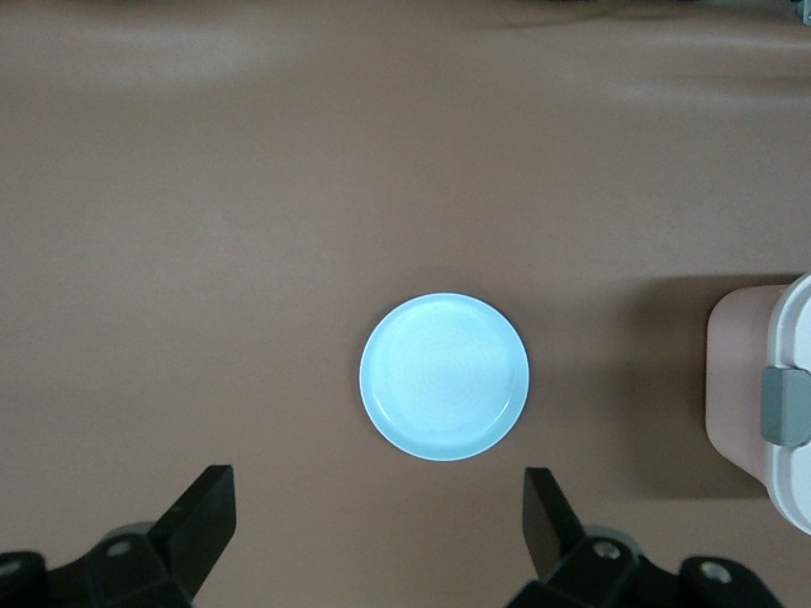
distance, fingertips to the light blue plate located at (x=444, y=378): 0.39 meters.
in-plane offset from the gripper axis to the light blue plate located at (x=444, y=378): Right: 0.05 meters and down: 0.05 meters.
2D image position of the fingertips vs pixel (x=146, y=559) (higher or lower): Higher.
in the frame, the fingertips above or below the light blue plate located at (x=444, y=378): Below.
